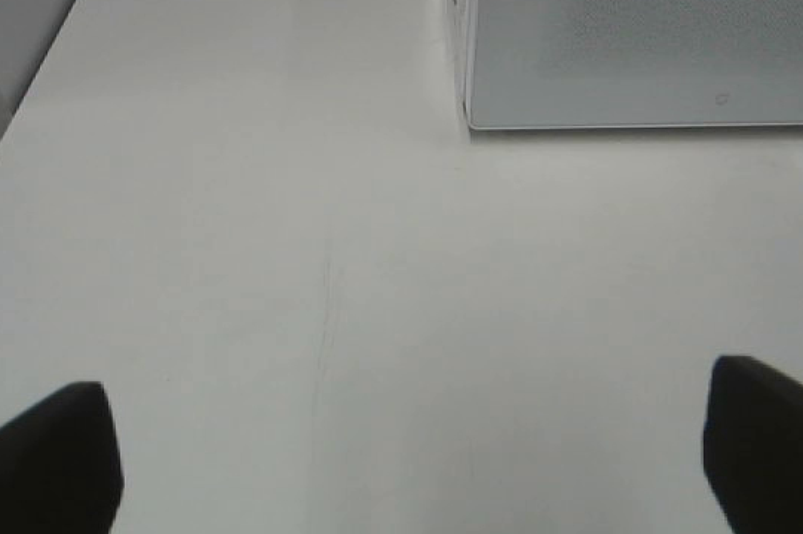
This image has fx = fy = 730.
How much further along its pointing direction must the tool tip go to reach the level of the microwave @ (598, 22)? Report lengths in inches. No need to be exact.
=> About 15 in along the axis.
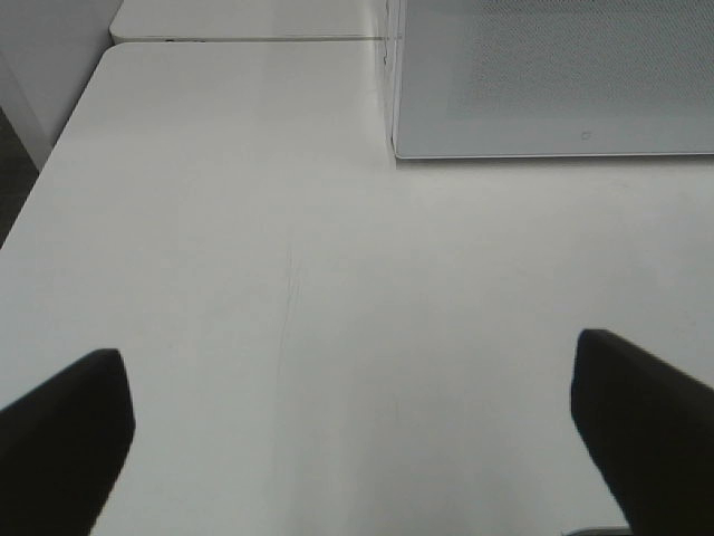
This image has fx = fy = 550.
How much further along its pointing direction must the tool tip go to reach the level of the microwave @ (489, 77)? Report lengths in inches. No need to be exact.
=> About 15 in along the axis.
